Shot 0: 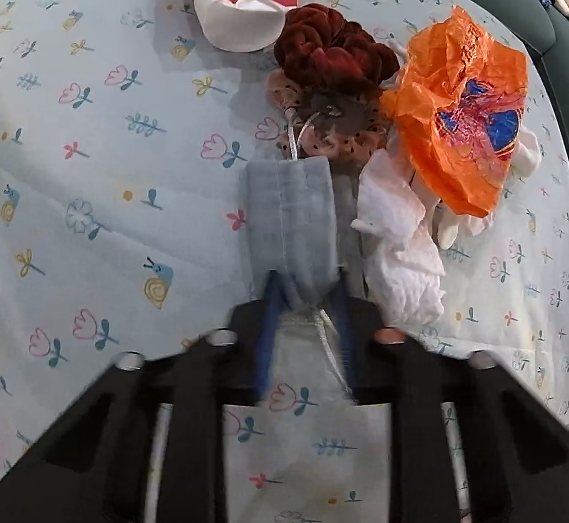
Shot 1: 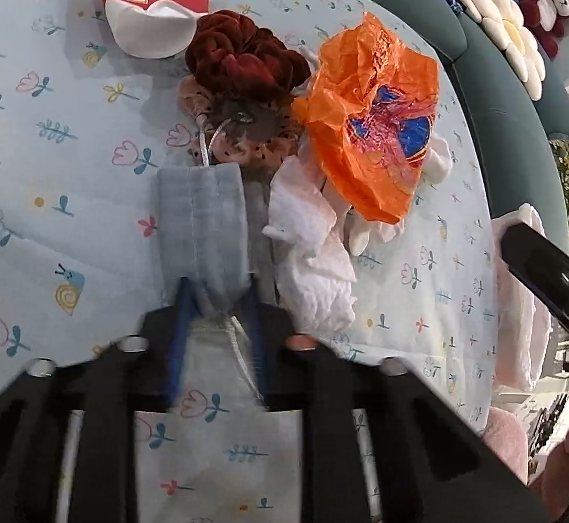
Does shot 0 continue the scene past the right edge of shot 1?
no
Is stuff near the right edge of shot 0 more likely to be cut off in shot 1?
no
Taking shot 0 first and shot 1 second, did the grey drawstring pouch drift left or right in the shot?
left
